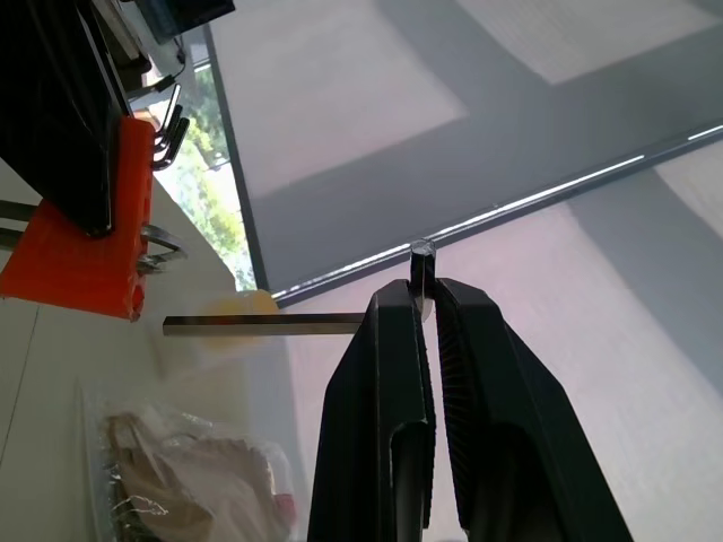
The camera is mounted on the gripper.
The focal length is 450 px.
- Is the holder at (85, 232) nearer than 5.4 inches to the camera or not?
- yes
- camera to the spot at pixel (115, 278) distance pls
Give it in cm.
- 10.0 centimeters
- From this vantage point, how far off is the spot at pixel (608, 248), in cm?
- 80.3 centimeters
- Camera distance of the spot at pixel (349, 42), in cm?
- 112.4 centimeters
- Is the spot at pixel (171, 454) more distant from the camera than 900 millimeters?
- no
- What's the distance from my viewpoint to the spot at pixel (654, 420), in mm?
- 649 millimeters
